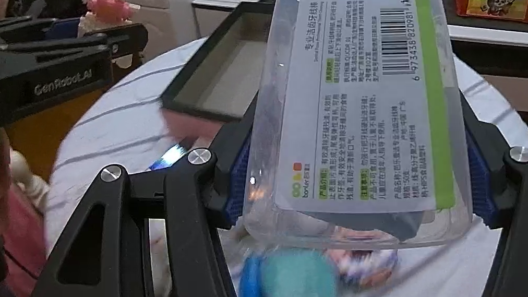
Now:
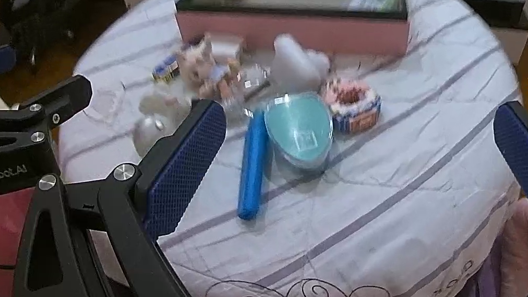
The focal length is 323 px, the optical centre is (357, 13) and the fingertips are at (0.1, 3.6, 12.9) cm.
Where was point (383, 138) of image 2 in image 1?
[397, 294]
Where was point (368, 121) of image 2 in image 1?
[381, 277]
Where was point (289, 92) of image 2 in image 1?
[289, 238]
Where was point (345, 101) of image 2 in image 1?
[355, 255]
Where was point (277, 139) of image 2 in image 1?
out of view
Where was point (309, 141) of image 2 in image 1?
out of view
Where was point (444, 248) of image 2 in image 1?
out of view
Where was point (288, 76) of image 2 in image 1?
[286, 223]
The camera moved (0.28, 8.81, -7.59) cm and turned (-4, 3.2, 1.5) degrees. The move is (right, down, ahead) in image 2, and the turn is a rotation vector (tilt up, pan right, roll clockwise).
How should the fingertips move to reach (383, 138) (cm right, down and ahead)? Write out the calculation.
Match in image 1: (397, 294)
Lens distortion: too large to triangulate
Depth by eye ≈ 26.2 cm
Right of the camera ≈ 2.2 cm
Down from the camera ≈ 10.8 cm
Offset = (right, down, depth) − fingertips = (2.2, 10.8, 26.2) − (0.1, 3.6, 12.9) = (2.1, 7.2, 13.3) cm
Would closing now pinch that exact spot? no
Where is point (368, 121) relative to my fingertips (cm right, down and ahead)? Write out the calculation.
Match in image 1: (381, 277)
Lens distortion: too large to triangulate
Depth by eye ≈ 27.0 cm
Right of the camera ≈ 0.9 cm
Down from the camera ≈ 9.5 cm
Offset = (right, down, depth) − fingertips = (0.9, 9.5, 27.0) − (0.1, 3.6, 12.9) = (0.8, 5.9, 14.1) cm
Would closing now pinch that exact spot? no
